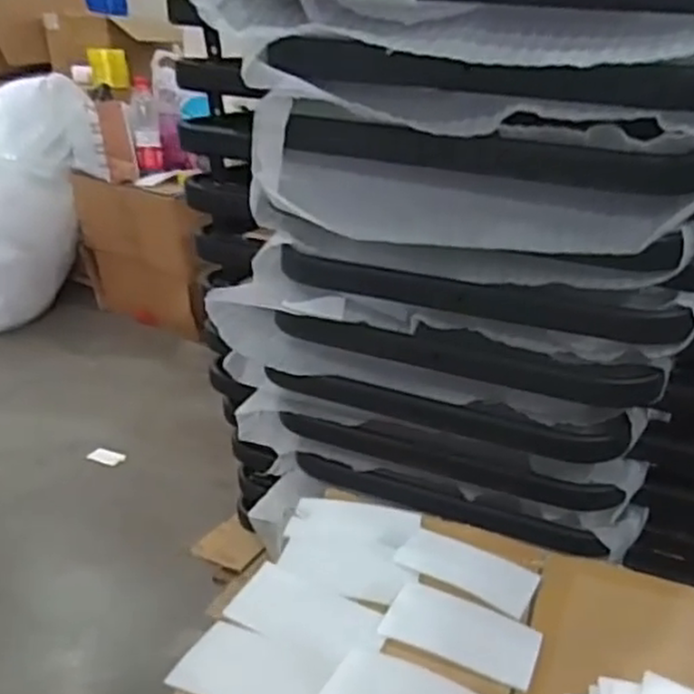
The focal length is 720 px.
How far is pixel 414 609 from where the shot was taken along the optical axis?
66.4 cm

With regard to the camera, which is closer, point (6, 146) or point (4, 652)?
point (4, 652)

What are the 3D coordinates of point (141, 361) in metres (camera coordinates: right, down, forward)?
(-0.720, 0.069, 2.618)

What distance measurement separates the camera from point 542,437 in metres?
0.978

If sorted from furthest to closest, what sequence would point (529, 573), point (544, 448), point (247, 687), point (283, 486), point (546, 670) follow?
1. point (283, 486)
2. point (544, 448)
3. point (529, 573)
4. point (546, 670)
5. point (247, 687)

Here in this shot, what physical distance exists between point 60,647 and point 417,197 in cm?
110.7

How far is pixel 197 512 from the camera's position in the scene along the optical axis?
169.2 centimetres

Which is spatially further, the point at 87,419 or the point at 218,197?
the point at 87,419

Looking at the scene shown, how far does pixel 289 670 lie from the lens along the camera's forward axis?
0.580m

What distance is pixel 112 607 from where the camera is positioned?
4.748 feet

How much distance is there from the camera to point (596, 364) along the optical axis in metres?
0.897

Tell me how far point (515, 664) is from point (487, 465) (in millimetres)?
452

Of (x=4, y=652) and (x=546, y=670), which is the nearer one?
(x=546, y=670)

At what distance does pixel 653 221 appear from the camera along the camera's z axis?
32.41 inches

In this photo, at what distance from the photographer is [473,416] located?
1.022 metres

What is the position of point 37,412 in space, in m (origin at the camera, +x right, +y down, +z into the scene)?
(-0.933, 0.212, 2.235)

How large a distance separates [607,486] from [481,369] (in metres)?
0.235

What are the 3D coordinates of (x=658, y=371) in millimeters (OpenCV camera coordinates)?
(377, 32, 864)

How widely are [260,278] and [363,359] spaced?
0.179 meters

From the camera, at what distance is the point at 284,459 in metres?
1.224

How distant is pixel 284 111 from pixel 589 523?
2.232 feet

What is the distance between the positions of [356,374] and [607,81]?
1.603 ft

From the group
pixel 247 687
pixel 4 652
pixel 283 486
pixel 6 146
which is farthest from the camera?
pixel 6 146
